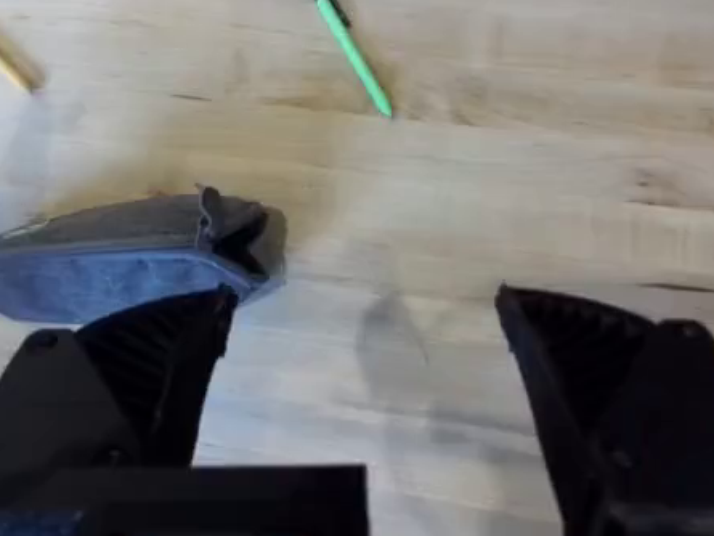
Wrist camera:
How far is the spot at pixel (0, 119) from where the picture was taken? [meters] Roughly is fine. 0.51 meters
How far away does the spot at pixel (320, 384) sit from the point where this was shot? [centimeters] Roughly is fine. 46 centimeters
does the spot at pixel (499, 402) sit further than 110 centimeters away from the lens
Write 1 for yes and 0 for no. 0
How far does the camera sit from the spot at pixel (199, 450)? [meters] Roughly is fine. 0.47 meters
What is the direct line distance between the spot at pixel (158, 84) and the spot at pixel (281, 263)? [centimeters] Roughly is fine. 19 centimeters
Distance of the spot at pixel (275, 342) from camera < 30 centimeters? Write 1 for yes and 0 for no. 0
